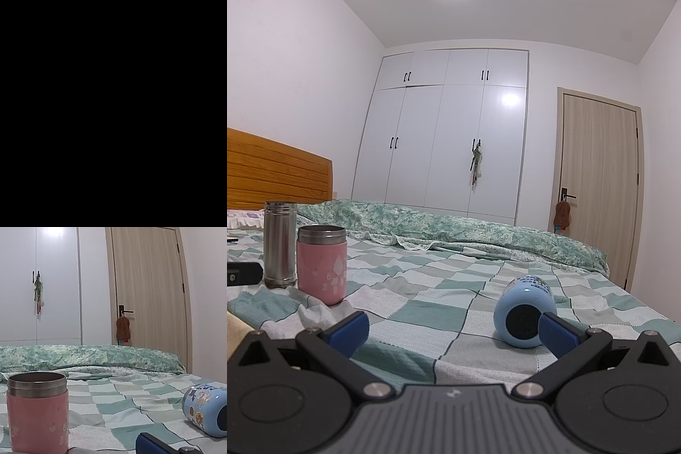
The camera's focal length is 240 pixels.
[request] Between the upright pink cup at (38, 416) and point (60, 300), which is at greater depth?
[reply] point (60, 300)
[request] Between point (223, 365) and point (17, 397), which is at greater depth?
[reply] point (223, 365)
[request] Say whether point (146, 227) is located less than 1.5 metres from the camera that shot this. (yes/no)
[reply] No.
[request] Find the depth of point (94, 265). Report lengths in m. Just the number.
[reply] 2.38
[request] Between the upright pink cup at (38, 416) and point (94, 265), how far is it? Report lengths in m. Just the number.
[reply] 2.29
[request] Point (66, 308) is how far from the camera? Report lengths in m. Just the number.
[reply] 2.29
